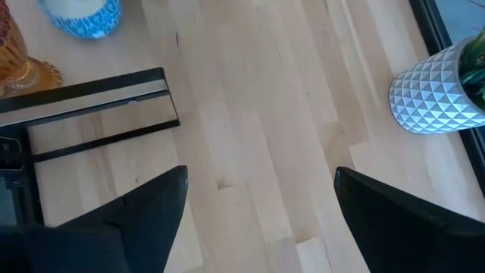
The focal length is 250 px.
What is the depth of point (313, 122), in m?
0.423
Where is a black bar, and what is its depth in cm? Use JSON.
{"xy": [70, 92], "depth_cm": 19.2}
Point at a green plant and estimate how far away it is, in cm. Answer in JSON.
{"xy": [472, 59], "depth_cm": 34.0}
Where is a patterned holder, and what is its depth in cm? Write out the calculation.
Location: (433, 108)
Edges: (427, 59), (441, 132)
Apparent span = √((441 - 427)² + (132 - 59)²) = 74 px
True span ≈ 12.2 cm
Distance from the camera = focal length · true span / apparent span = 250 · 12.2 / 74 = 41.2 cm
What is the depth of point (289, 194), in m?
0.395
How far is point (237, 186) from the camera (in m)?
0.381
